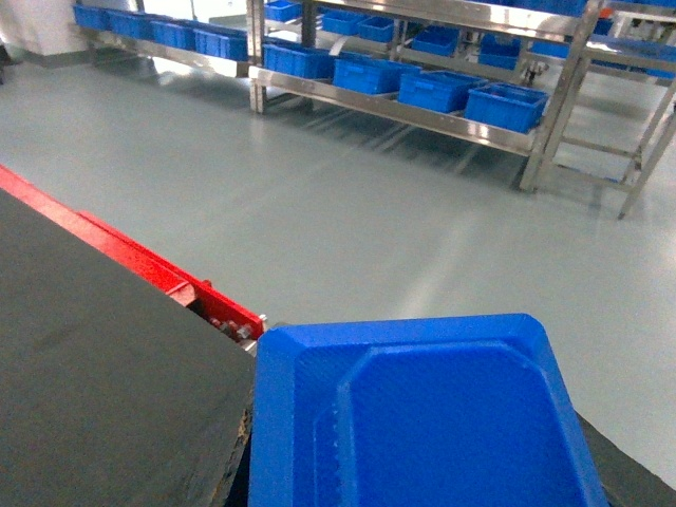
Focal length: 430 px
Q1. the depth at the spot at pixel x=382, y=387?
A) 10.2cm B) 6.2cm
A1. B

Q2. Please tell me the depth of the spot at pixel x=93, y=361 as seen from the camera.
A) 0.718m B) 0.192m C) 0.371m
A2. C

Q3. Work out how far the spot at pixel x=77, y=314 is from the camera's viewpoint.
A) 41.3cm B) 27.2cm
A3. A

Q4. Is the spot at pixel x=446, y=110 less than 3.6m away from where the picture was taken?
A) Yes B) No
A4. A

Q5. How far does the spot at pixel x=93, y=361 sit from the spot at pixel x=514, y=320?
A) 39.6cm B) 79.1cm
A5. A

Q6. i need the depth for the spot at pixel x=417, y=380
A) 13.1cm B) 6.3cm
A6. B

